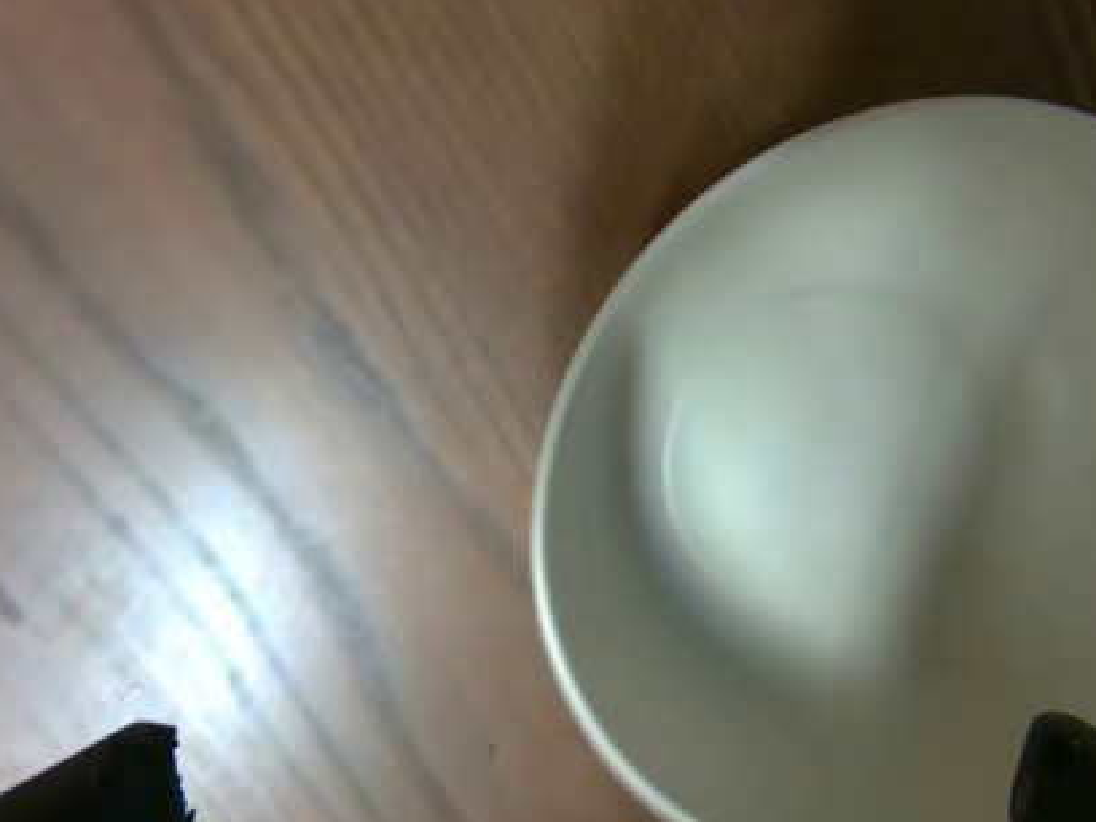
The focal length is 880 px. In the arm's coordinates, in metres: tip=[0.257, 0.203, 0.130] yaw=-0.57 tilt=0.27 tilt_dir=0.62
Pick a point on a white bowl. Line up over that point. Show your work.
White bowl: at (930, 490)
Going straight down, the gripper lands at: (534, 540)
Gap right in the image ≈ 0.114 m
Gap up in the image ≈ -0.007 m (measured parallel to the ground, though from here the point appears above the landing spot)
Image right, in the arm's axes = (cos(yaw), sin(yaw)) = (cos(-0.57), sin(-0.57)) = (0.842, -0.540)
Image up, in the arm's axes = (-sin(yaw), cos(yaw)) = (0.540, 0.842)
Move = gap right * image right + gap up * image up = 0.114 * (0.842, -0.540) + (-0.007) * (0.540, 0.842) = (0.092, -0.067) m
Goal = tip + move = (0.257, 0.203) + (0.092, -0.067) = (0.349, 0.136) m
Length of the move = sqrt(0.092^2 + (-0.067)^2) = 0.114 m
Lined up already (within 0.02 m)? 0.114 >= 0.02, so no
